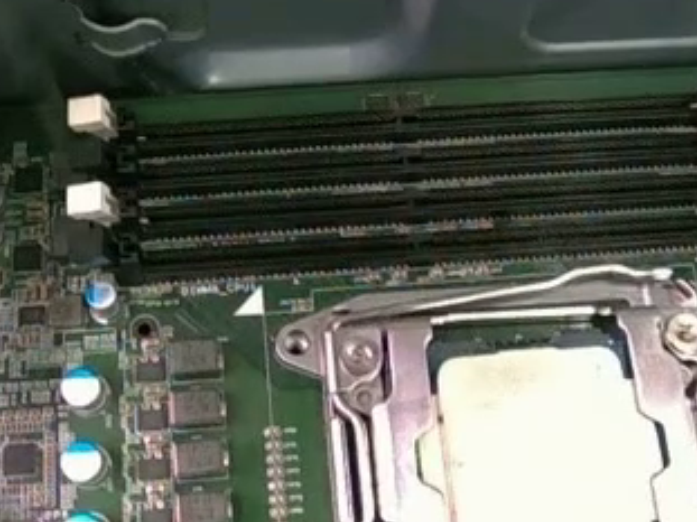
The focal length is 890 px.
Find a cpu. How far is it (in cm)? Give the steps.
Pixel: (550, 446)
Edge pixels: (420, 467), (662, 450)
Apparent size = √((662 − 420)² + (467 − 450)²) = 243 px
True size ≈ 5.0 cm
Depth = focal length × true size / apparent size = 890 × 5.0 / 243 = 18.3 cm
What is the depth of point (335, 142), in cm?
20.4
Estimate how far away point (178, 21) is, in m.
0.191
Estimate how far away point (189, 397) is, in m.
0.182
